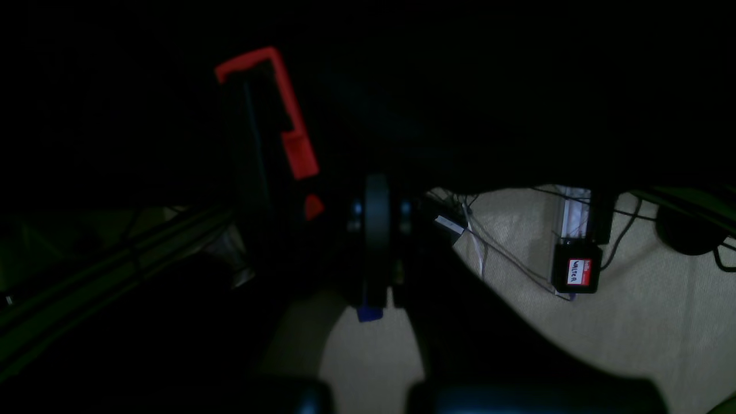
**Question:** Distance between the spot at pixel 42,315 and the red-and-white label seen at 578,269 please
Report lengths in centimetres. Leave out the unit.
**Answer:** 110.2

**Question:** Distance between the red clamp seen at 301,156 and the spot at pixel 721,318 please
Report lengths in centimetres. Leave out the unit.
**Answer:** 138.8

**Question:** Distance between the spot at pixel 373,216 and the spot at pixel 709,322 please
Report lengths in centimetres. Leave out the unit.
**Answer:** 137.3

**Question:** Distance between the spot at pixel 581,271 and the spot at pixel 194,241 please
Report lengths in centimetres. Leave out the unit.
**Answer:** 98.8

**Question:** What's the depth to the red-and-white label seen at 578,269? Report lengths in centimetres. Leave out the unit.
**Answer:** 89.6

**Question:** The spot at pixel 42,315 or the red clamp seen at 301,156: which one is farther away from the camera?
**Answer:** spot at pixel 42,315

